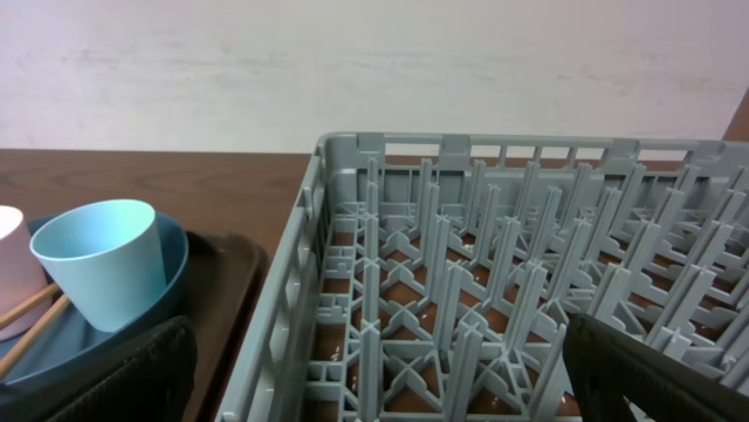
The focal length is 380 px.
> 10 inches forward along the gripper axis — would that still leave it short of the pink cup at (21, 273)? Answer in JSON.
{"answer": false}
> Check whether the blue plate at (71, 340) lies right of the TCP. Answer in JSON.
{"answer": false}
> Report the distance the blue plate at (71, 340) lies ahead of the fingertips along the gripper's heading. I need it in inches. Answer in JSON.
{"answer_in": 5.8}
